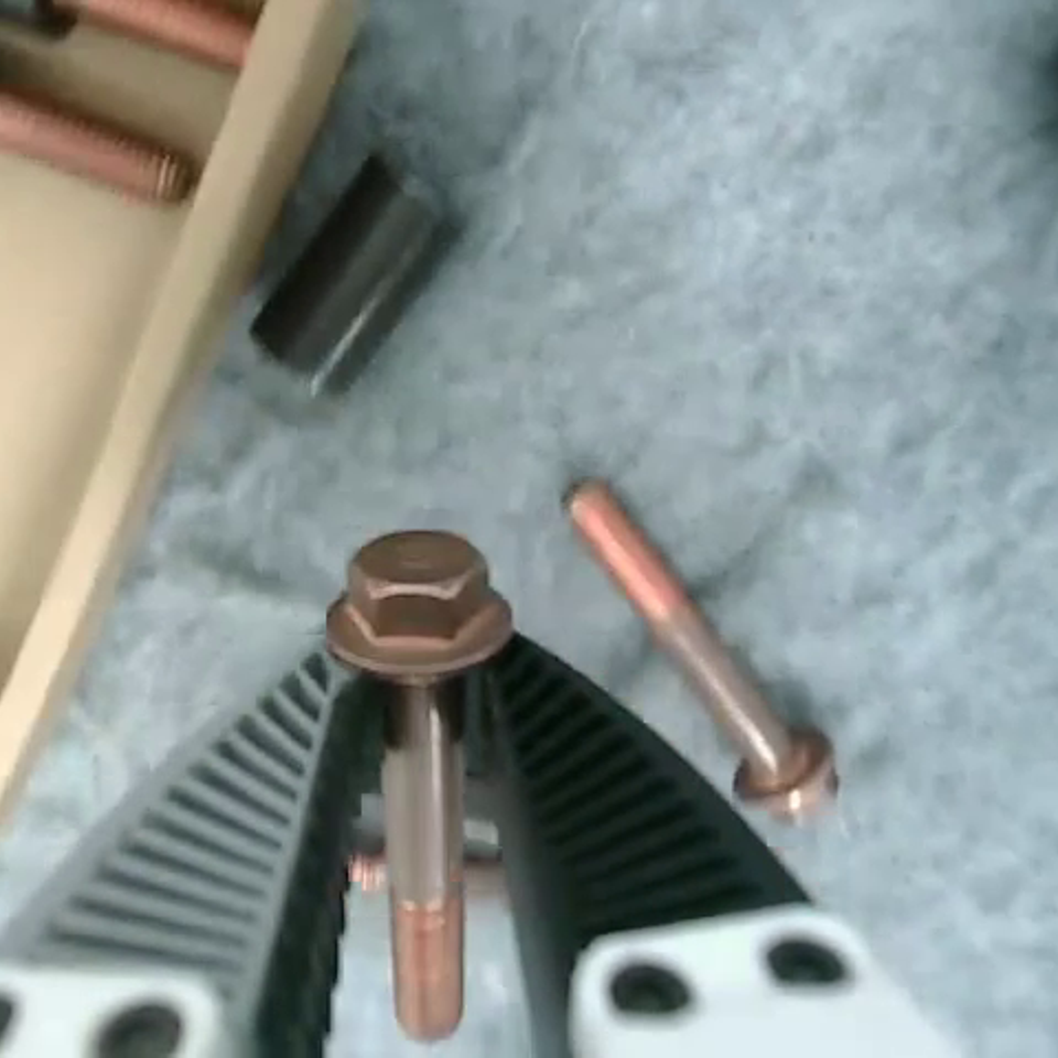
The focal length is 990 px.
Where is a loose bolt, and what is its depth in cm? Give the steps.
Location: (679, 638)
Opposite edges: (569, 519), (816, 806)
Size in pixels = sqrt((816 - 569)**2 + (806 - 519)**2) = 379 px
Real size ~ 7.3 cm
Distance = focal length * real size / size in pixels = 990 * 7.3 / 379 = 19.1 cm
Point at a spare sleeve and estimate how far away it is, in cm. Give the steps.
Location: (347, 278)
Opposite edges: (289, 369), (423, 182)
Size in pixels = sqrt((423 - 289)**2 + (369 - 182)**2) = 230 px
Real size ~ 3.5 cm
Distance = focal length * real size / size in pixels = 990 * 3.5 / 230 = 15.1 cm
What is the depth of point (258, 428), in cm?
17.5
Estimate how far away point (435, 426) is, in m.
0.175
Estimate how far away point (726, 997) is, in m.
0.073
